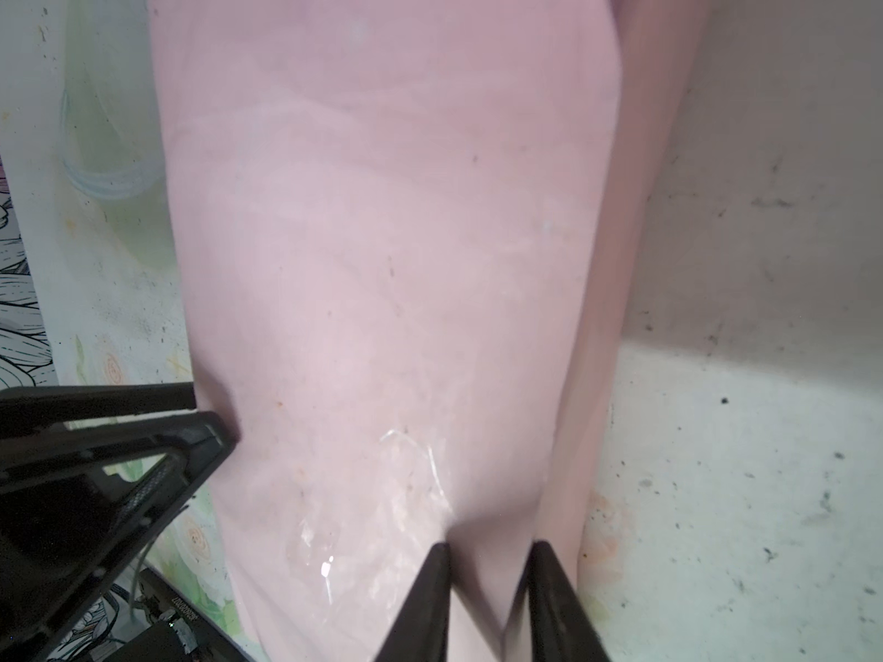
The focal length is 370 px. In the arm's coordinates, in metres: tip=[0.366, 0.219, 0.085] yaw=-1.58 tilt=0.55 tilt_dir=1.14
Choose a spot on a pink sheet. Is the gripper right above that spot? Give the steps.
Pink sheet: at (387, 141)
Where the gripper would land: (486, 562)
Gap right in the picture ≈ -0.014 m
Gap up in the picture ≈ 0.090 m
Picture right, in the arm's axes = (cos(yaw), sin(yaw)) = (cos(-1.58), sin(-1.58)) = (-0.009, -1.000)
Picture up, in the arm's axes = (-sin(yaw), cos(yaw)) = (1.000, -0.009)
Move = gap right · picture right + gap up · picture up = -0.014 · (-0.009, -1.000) + 0.090 · (1.000, -0.009) = (0.090, 0.013) m
Target = tip + move = (0.366, 0.219) + (0.090, 0.013) = (0.456, 0.232) m
Length of the move = √(0.090² + 0.013²) = 0.091 m
Lined up (within 0.02 m)? 0.091 ≥ 0.02, so no
